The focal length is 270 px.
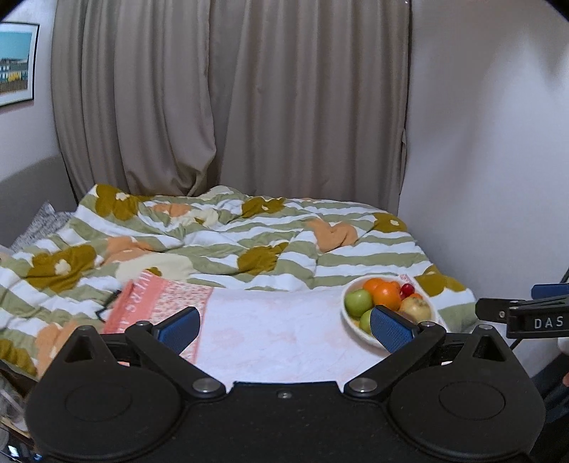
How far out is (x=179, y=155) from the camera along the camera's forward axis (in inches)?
50.19

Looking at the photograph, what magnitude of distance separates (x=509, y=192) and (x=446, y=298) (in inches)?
18.28

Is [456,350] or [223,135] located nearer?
[456,350]

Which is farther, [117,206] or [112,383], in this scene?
[117,206]

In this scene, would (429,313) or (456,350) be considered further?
(429,313)

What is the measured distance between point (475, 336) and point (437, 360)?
0.72 inches

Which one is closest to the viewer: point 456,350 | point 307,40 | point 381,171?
point 456,350

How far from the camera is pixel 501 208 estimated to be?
0.717 metres

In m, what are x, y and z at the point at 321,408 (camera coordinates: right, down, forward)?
(0.009, 0.038, 0.054)

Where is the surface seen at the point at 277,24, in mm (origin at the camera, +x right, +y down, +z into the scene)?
(-42, -1169, 1019)

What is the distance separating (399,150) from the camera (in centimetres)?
134.9

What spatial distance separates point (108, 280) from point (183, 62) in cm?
108.4

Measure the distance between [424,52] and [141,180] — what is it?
1.716 meters

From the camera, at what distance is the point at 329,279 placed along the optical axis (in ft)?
2.932

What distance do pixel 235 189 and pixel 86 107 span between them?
1092mm

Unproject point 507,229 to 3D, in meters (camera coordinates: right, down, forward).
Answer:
(0.784, -0.069, 0.693)

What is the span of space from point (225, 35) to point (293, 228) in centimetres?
110.8

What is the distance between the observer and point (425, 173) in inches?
47.04

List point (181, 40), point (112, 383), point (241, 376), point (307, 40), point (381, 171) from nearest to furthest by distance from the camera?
point (112, 383), point (241, 376), point (181, 40), point (307, 40), point (381, 171)

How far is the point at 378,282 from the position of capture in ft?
1.629

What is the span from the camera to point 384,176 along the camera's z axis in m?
1.528

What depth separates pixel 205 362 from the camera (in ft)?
1.261

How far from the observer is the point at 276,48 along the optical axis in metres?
1.099
